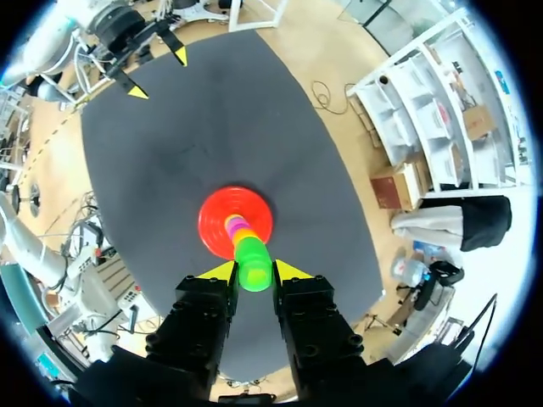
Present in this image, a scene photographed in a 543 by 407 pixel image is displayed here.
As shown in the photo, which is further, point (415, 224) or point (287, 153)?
point (415, 224)

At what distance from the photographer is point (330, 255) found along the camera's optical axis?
0.467 m

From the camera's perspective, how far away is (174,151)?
385mm

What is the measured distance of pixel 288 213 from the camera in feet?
1.451

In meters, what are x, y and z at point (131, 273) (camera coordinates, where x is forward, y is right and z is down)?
(0.356, -0.350, 0.203)

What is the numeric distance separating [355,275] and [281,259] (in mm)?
275

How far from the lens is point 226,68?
1.336ft

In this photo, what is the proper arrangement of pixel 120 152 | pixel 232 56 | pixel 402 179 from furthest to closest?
pixel 402 179 → pixel 232 56 → pixel 120 152

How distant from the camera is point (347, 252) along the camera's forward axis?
0.479 metres

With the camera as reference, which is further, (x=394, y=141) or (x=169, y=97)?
(x=394, y=141)

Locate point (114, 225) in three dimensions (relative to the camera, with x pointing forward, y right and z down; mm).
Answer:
(349, -383, 73)

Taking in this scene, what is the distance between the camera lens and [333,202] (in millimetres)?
467

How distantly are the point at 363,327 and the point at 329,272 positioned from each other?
6.111 ft

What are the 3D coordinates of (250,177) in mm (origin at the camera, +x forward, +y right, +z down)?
(423, -26, -48)

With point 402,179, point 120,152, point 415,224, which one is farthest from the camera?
point 415,224

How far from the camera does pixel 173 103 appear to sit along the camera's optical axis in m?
0.381

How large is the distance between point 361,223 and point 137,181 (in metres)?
0.639

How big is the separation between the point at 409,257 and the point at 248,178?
240.0 centimetres

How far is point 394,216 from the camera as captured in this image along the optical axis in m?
1.497

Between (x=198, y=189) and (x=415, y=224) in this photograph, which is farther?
(x=415, y=224)

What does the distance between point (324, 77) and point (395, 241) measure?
1.852 meters

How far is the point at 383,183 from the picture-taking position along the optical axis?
1286 millimetres

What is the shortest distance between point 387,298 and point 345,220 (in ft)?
6.861
